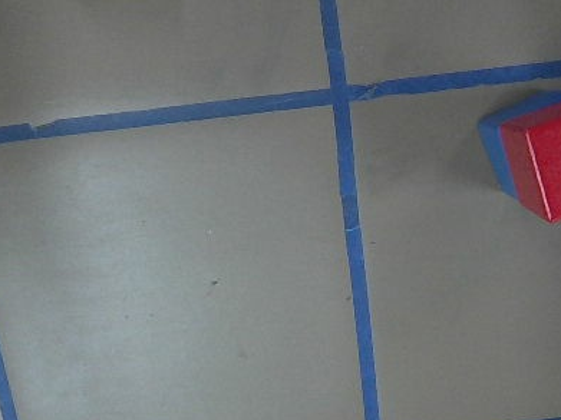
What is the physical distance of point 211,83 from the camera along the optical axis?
1.356ft

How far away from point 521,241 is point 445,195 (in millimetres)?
59

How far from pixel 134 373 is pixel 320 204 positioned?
171 millimetres

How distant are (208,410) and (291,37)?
252 millimetres

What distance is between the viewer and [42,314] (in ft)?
1.470

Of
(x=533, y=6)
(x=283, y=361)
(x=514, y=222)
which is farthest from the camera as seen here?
(x=283, y=361)

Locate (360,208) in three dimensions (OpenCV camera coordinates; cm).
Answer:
(5.1, -0.1, 42.2)

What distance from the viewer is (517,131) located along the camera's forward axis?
0.328 metres

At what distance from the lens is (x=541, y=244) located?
41.9 centimetres

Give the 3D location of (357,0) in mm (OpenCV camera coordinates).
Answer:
(46, -124, 399)

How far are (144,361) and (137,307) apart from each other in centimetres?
3.9

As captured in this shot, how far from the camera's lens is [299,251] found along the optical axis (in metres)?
0.430

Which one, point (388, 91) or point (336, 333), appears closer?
point (388, 91)

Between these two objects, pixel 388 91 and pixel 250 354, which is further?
pixel 250 354

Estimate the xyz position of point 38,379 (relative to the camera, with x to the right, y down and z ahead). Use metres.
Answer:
(-0.163, 0.115, 0.457)

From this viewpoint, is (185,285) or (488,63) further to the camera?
(185,285)

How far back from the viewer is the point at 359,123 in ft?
1.352

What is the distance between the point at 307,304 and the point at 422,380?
0.096 metres

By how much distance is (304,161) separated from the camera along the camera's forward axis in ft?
1.373

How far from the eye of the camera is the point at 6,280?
0.445 m

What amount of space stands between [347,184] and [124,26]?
164 millimetres

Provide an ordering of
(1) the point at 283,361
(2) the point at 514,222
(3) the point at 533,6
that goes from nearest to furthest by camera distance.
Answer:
(3) the point at 533,6 → (2) the point at 514,222 → (1) the point at 283,361

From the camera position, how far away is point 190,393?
0.453 meters
